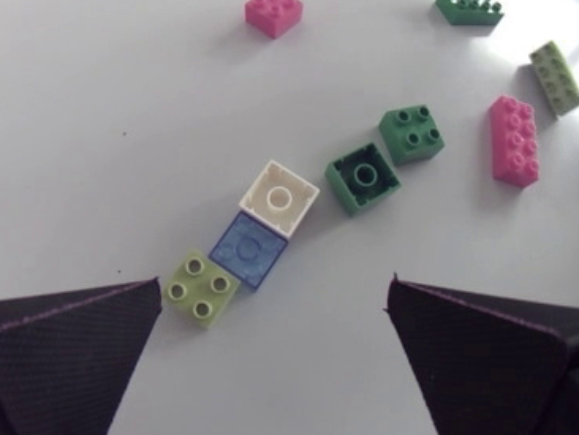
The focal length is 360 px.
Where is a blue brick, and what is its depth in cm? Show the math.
Location: (249, 249)
Opposite edges: (223, 233), (271, 266)
Size in the image = sqrt((271 - 223)^2 + (266 - 233)^2) = 58 px
True size ≈ 3.1 cm
Distance = focal length * true size / size in the image = 360 * 3.1 / 58 = 19.2 cm
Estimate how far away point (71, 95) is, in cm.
23.4
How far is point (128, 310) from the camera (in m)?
0.09
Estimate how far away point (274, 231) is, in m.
0.18
